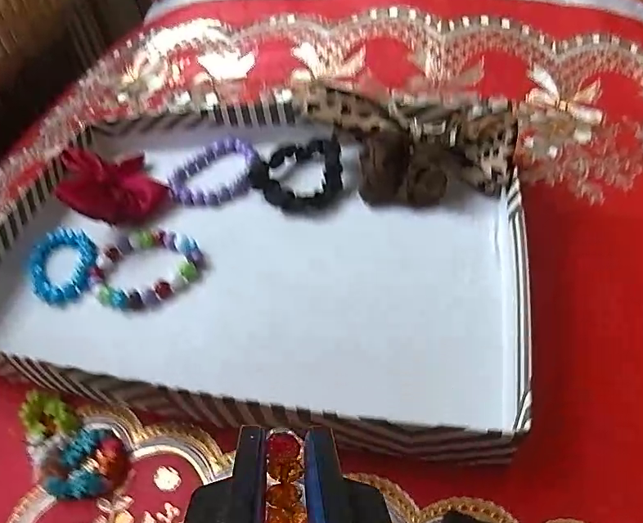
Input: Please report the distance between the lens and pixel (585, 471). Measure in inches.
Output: Roughly 7.2 inches.
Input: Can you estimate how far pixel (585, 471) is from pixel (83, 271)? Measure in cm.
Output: Roughly 30.3 centimeters.
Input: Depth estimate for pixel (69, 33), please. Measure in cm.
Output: Roughly 65.6 centimeters.
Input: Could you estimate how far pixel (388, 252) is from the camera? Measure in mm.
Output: Roughly 281 millimeters.
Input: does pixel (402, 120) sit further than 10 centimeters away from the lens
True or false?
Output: True.
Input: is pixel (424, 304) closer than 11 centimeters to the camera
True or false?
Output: False.
